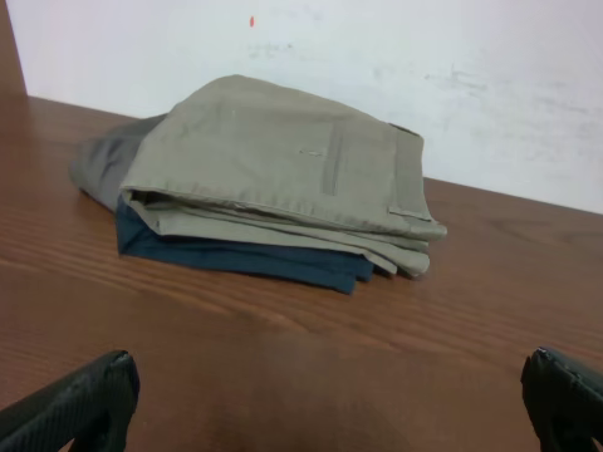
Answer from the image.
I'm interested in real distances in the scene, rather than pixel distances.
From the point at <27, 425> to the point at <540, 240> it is 21.1 inches.
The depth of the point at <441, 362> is 12.1 inches.
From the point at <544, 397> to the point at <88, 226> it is 16.0 inches.
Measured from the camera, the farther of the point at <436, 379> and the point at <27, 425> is the point at <436, 379>.
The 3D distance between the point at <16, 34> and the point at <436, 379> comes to 27.4 inches.
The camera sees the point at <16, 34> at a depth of 23.5 inches.
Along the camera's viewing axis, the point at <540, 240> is 18.9 inches out.
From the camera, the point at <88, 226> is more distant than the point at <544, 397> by 12.5 inches.
